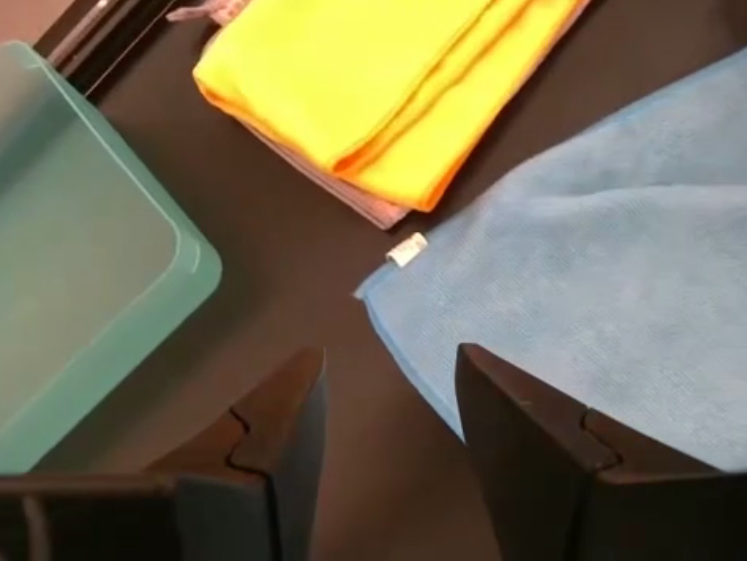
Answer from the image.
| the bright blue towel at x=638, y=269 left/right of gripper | right |
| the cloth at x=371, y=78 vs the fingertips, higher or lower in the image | higher |
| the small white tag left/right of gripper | right |
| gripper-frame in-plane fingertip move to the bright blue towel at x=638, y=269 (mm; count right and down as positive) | [139, 28] |
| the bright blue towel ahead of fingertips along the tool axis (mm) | 150 |
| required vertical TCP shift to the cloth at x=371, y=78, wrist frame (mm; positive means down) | -65 |
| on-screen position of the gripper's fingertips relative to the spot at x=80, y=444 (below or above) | above |
